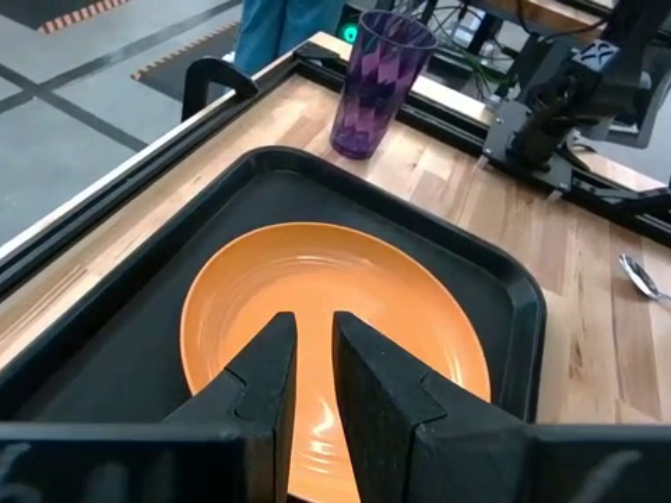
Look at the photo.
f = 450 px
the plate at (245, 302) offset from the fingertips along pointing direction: 10.2 inches
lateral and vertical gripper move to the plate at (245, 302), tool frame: 1.5 inches to the left, then 4.6 inches down
